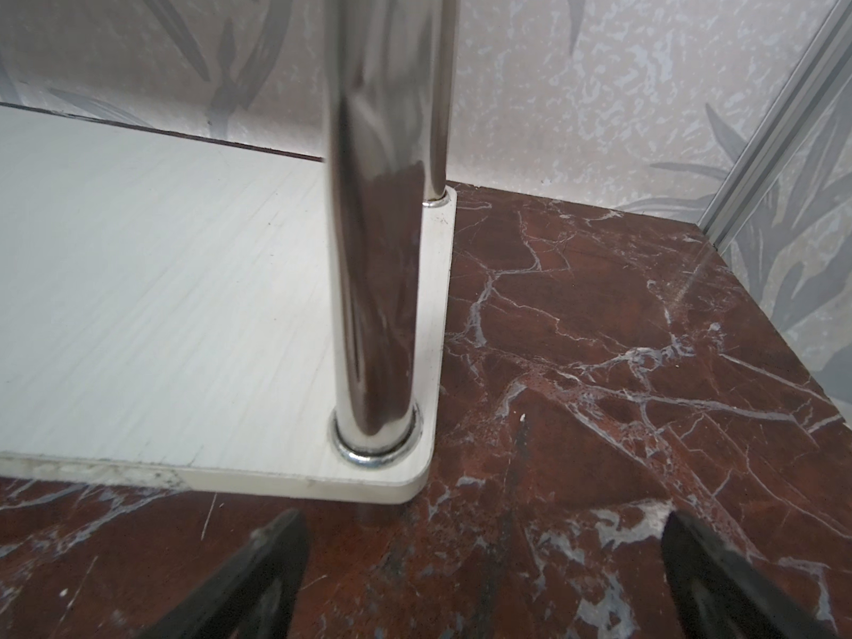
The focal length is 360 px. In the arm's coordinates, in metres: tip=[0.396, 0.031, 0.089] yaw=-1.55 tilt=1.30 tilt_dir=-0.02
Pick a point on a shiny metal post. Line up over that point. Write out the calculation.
Shiny metal post: at (435, 194)
Spot straight below the gripper: (445, 606)
Offset right in the picture ~ -0.025 m
Offset up in the picture ~ 0.187 m
Picture right, in the arm's axes = (cos(yaw), sin(yaw)) = (cos(-1.55), sin(-1.55)) = (0.021, -1.000)
Picture up, in the arm's axes = (-sin(yaw), cos(yaw)) = (1.000, 0.021)
Move = offset right * picture right + offset up * picture up = -0.025 * (0.021, -1.000) + 0.187 * (1.000, 0.021) = (0.186, 0.029) m
Target = tip + move = (0.396, 0.031) + (0.186, 0.029) = (0.582, 0.060) m
Length of the move = sqrt(0.186**2 + 0.029**2) = 0.188 m
Lined up before moving (within 0.02 m)? 0.188 >= 0.02, so no
